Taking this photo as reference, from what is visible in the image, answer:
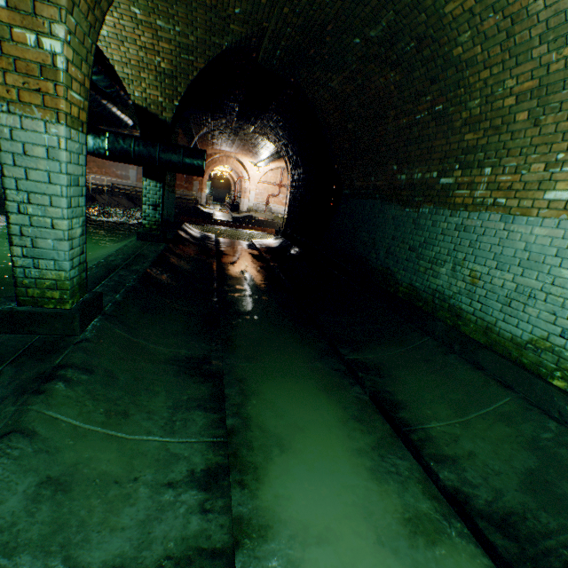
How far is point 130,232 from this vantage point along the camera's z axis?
9.46 meters

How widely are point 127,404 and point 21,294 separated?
1.41m

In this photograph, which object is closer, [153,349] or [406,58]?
[153,349]

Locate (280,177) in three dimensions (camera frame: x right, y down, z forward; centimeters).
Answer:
(-37, -994, 2661)

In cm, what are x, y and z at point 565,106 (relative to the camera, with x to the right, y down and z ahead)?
(277, -175, 279)

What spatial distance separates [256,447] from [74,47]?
3489mm

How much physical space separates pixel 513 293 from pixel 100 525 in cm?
417

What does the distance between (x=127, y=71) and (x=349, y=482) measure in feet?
25.5

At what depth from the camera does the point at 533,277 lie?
10.0ft

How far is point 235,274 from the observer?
7375 mm

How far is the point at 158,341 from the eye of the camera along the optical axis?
10.9 ft

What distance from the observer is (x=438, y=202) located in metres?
4.40

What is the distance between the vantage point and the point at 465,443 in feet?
8.55

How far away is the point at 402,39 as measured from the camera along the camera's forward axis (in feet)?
13.3

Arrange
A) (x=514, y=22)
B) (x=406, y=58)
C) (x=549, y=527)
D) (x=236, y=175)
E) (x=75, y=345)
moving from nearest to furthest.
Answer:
(x=549, y=527) < (x=75, y=345) < (x=514, y=22) < (x=406, y=58) < (x=236, y=175)

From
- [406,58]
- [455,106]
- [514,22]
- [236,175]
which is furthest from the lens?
[236,175]

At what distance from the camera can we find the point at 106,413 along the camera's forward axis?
212cm

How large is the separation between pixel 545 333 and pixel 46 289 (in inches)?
192

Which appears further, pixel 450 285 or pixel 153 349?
pixel 450 285

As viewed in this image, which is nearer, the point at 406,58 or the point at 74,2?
the point at 74,2

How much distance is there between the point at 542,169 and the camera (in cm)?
303

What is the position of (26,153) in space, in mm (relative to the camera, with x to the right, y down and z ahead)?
(-2020, -1018, 2225)

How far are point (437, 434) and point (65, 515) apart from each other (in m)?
2.86
